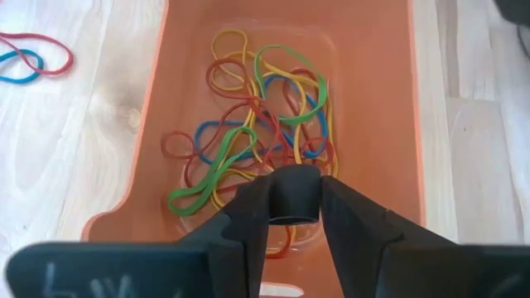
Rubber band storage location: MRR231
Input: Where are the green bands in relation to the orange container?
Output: The green bands are in the orange container.
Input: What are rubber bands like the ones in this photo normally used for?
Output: They are normally used to hold things together in a bundle.
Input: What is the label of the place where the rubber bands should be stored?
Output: MRR231
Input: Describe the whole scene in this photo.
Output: A black gripper reaches over an orange container on a pale, wood-look surface. Inside the container is a tangle of red, yellow, green and blue rubber bands, and a few more bands lie on the surface at the upper left. Part of a dark object shows in the upper right corner.
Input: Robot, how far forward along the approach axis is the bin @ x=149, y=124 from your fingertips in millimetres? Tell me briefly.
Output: About 53 millimeters, forward only.
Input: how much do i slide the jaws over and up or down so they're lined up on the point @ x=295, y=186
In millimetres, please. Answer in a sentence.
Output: Move the gripper 1 millimeter to the right and 8 millimeters up.
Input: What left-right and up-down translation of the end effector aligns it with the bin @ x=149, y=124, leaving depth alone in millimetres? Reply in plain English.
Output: 77 millimeters to the left and 15 millimeters up, then it's aligned.
